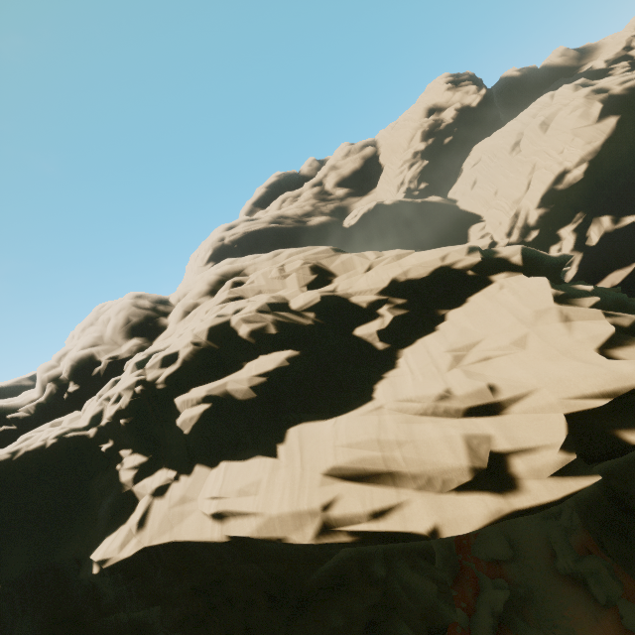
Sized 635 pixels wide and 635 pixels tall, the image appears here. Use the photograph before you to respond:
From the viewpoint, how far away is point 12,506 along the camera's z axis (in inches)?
540

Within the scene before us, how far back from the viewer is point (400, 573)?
1181 centimetres

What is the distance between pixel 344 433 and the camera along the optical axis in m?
9.25

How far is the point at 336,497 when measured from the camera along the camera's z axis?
26.8 feet

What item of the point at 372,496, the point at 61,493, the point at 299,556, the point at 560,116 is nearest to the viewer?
the point at 372,496

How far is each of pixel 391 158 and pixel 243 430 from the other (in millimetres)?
74091

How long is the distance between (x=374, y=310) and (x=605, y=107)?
5618 centimetres

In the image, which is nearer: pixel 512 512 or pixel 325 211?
pixel 512 512

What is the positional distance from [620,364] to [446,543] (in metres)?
19.8

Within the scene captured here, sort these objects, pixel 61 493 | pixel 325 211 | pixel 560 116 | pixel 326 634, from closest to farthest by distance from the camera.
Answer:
pixel 326 634 → pixel 61 493 → pixel 560 116 → pixel 325 211

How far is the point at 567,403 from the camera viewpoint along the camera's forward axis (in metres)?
7.41

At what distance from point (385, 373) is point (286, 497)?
16.6 ft

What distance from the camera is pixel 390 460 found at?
8.05 m

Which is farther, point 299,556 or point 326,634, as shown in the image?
point 326,634

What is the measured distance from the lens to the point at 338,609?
10.8m

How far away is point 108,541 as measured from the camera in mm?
11250

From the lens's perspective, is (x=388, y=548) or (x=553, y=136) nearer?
(x=388, y=548)

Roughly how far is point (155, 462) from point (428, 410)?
11.6 meters

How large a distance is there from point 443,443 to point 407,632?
7.17 m

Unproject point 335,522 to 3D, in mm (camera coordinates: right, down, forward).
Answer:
(453, 5054, 7832)

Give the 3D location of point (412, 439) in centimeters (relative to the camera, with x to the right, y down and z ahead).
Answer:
(242, 311, 812)

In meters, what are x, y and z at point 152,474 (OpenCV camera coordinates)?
(-6.70, 6.38, 12.88)

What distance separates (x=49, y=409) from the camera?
792 inches
